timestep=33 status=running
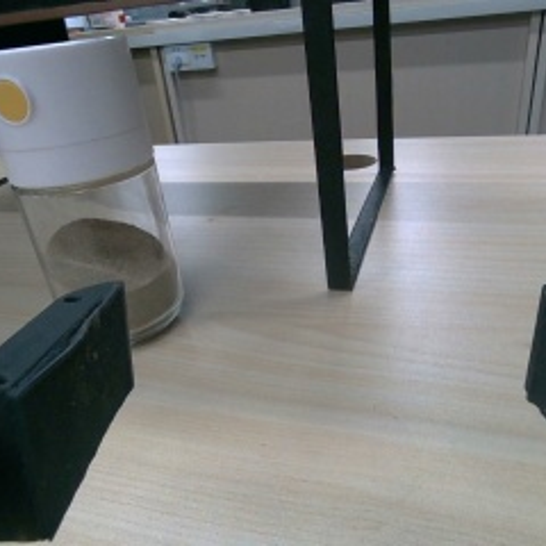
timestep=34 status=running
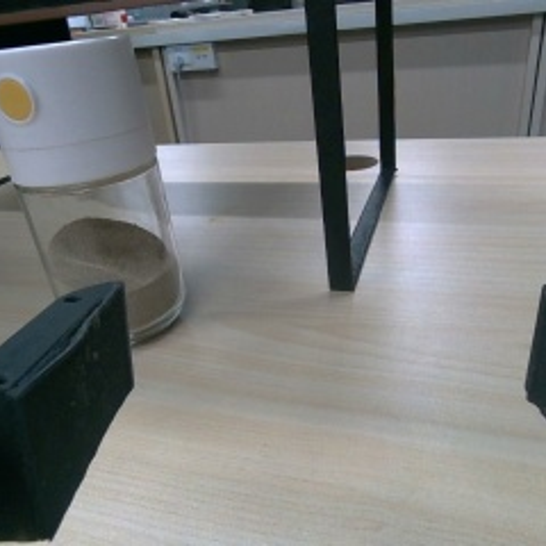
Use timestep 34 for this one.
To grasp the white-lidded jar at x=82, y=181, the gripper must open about 6.9 centimetres.
